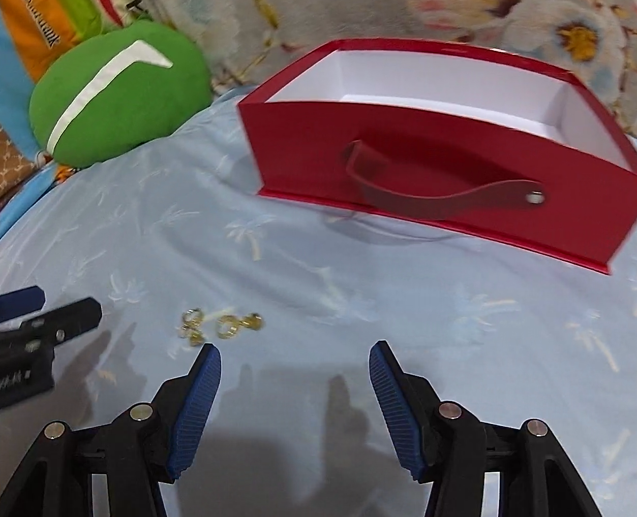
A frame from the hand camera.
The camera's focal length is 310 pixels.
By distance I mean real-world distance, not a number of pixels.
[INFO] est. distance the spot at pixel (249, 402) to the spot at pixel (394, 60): 41.5 centimetres.
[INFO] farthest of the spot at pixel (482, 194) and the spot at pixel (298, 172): The spot at pixel (298, 172).
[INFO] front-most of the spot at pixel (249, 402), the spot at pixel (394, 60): The spot at pixel (249, 402).
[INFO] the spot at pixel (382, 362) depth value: 10.4 centimetres.
